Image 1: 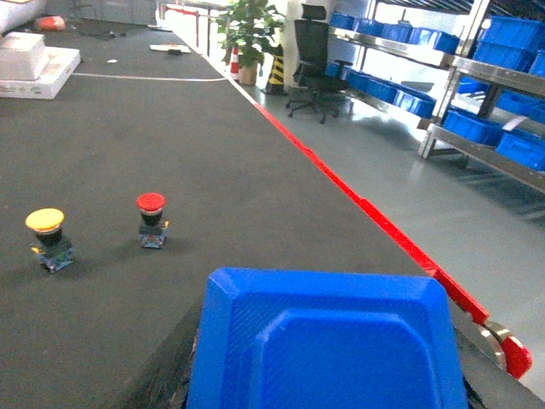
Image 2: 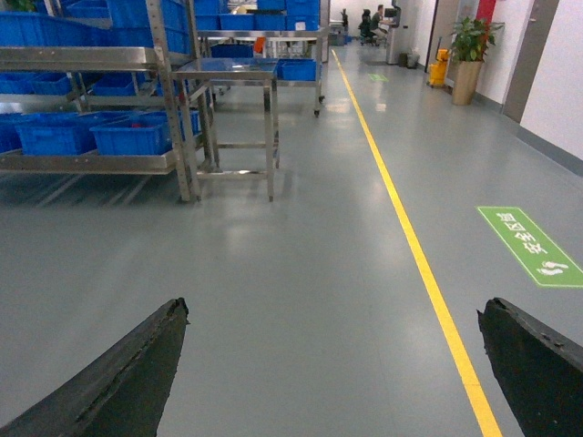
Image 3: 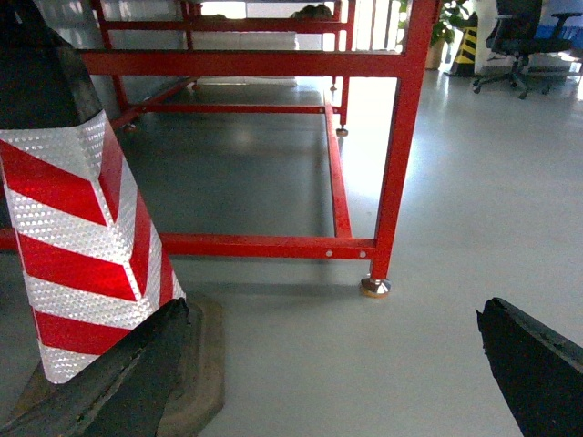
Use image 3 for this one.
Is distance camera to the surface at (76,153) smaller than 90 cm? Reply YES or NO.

YES

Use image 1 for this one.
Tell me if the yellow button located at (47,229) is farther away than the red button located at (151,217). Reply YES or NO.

NO

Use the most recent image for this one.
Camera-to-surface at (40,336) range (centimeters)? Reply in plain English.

57.1 cm or so.

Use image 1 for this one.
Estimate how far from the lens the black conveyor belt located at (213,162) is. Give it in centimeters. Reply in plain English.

Depth: 80.5 cm.

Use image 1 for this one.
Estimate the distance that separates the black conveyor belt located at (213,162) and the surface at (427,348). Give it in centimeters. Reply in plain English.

They're about 77.9 cm apart.

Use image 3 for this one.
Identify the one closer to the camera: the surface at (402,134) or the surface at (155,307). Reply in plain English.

Looks like the surface at (155,307).

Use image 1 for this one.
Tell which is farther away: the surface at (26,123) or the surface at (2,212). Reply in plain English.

The surface at (26,123), by depth.

